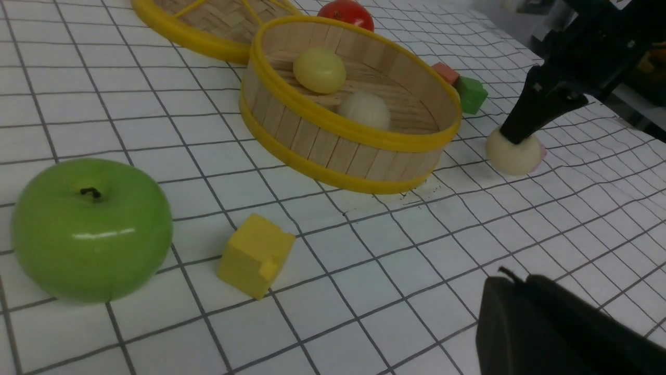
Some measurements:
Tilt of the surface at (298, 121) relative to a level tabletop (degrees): 88
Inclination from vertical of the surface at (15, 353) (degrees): 90
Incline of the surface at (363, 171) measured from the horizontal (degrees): 88
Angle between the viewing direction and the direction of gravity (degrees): 52
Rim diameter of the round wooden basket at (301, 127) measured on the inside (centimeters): 20.7
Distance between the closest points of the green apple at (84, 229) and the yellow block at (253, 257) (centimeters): 3.6
